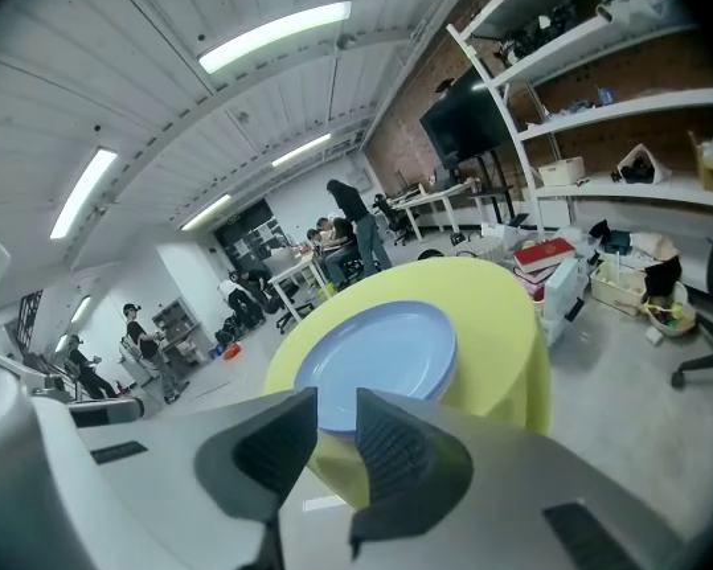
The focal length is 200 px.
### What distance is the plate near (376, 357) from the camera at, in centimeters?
30.8 cm

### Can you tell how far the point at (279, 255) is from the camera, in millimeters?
2255 mm

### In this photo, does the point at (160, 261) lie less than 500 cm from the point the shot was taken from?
Yes

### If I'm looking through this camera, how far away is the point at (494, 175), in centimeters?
196.4 cm

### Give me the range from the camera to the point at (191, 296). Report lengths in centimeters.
306.7 cm

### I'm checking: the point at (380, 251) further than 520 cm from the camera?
No

